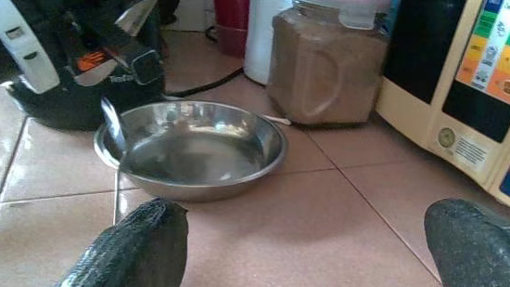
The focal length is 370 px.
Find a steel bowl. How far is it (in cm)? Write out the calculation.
Position in the image: (198, 151)
Edge pixels: (127, 148), (284, 154)
Apparent span = √((284 − 127)² + (154 − 148)²) = 157 px
True span ≈ 13.9 cm
Distance = focal length × true span ÷ apparent span = 370 × 13.9 ÷ 157 = 32.8 cm
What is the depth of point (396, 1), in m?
0.41
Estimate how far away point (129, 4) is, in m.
0.21
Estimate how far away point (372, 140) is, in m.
0.44
